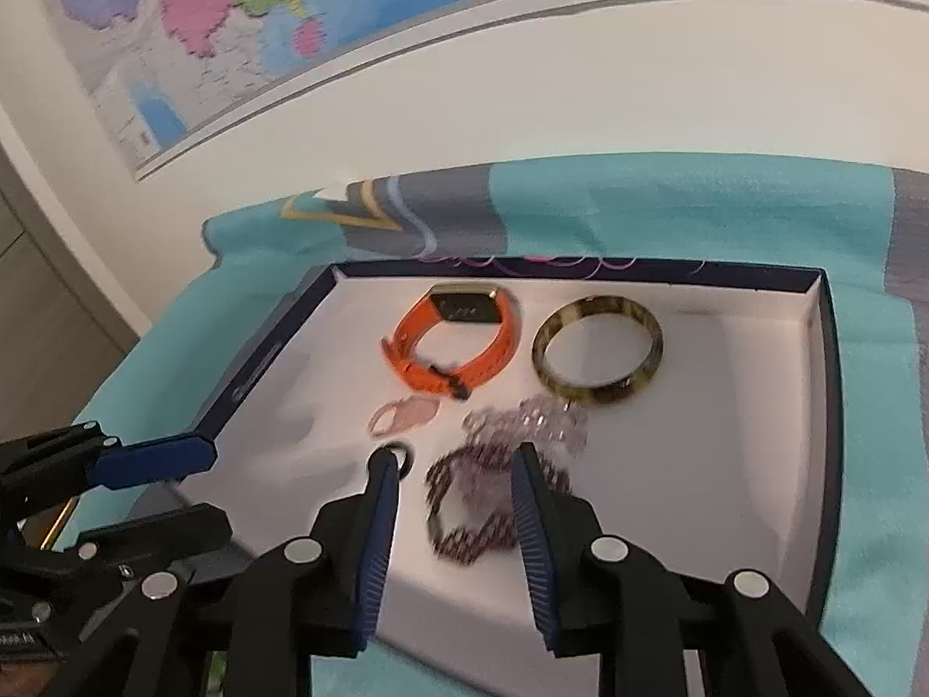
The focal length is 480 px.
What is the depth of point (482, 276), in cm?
26.2
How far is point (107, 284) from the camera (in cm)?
116.3
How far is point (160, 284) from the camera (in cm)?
93.9
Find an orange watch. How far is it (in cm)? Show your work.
Position in the image: (451, 302)
Endpoints: (409, 387), (504, 291)
Size in pixels = √((504 − 409)² + (387 − 291)²) = 135 px
Actual size ≈ 6.7 cm
Depth = focal length × actual size ÷ size in pixels = 480 × 6.7 ÷ 135 = 23.8 cm
